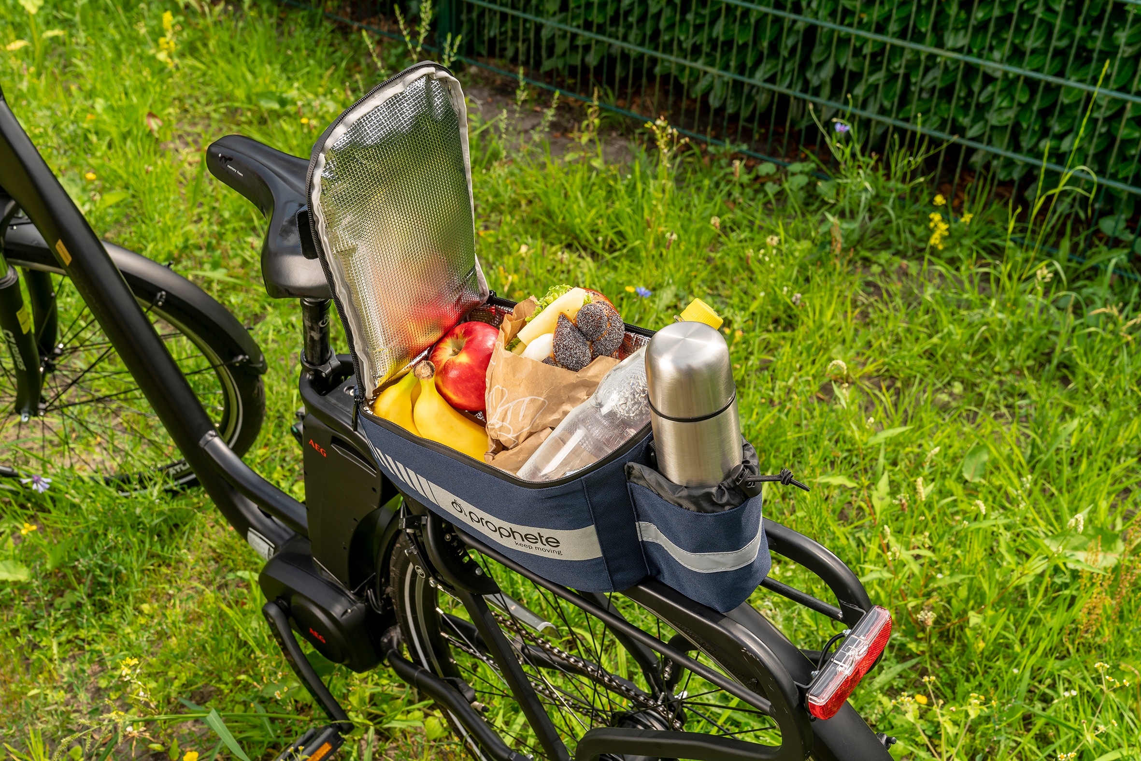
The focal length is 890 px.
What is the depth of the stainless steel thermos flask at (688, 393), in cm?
95.5
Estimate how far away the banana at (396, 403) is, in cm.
133.4
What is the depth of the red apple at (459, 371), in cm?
135.2
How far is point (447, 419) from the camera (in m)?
1.336
